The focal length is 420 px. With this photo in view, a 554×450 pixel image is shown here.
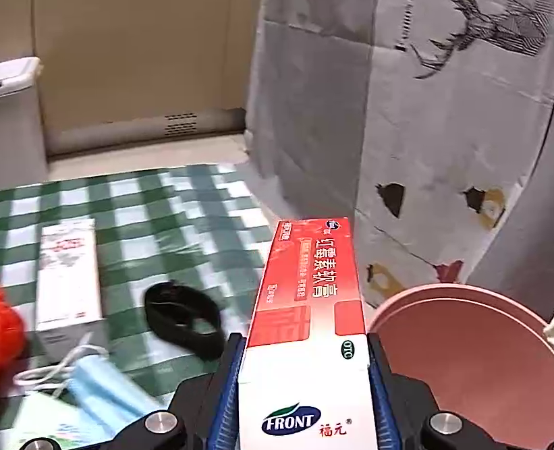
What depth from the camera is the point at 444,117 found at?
519mm

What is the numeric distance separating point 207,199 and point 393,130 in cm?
32.7

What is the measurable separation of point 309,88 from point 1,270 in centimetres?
67.5

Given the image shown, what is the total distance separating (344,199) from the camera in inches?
30.96

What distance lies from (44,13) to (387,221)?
97.7 centimetres

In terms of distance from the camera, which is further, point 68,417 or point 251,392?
point 68,417

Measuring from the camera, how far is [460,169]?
52.1cm

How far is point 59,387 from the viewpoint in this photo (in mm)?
242

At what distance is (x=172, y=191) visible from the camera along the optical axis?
0.458 meters

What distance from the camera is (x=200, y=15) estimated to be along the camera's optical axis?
1.048 meters

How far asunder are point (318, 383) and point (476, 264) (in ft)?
1.598

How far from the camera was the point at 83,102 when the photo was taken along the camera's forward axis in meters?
1.055

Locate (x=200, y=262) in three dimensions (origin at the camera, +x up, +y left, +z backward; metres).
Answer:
(-0.033, 0.068, -0.365)

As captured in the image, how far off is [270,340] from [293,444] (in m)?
0.032

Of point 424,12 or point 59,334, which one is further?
point 424,12

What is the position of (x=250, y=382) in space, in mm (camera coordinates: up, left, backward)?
(-39, 7, -99)

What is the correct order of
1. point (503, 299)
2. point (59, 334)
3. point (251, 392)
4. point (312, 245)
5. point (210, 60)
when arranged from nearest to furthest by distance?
point (251, 392), point (312, 245), point (59, 334), point (503, 299), point (210, 60)

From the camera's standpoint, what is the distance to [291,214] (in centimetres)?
98.7

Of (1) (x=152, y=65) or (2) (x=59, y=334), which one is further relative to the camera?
(1) (x=152, y=65)

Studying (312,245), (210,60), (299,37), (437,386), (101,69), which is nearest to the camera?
(312,245)

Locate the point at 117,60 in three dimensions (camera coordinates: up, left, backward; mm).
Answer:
(456, 447, -1028)

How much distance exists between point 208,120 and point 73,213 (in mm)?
935

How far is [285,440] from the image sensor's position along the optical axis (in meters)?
0.087
